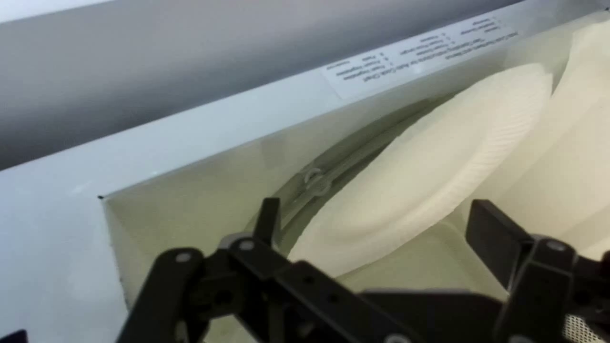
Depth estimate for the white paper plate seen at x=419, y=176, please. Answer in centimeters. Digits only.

27.3

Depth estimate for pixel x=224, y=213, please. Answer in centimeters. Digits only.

19.1

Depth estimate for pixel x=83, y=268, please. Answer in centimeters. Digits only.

12.0

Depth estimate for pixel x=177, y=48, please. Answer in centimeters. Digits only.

15.3

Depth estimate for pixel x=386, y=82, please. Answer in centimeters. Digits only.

17.9

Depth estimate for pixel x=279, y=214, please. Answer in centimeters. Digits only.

14.6

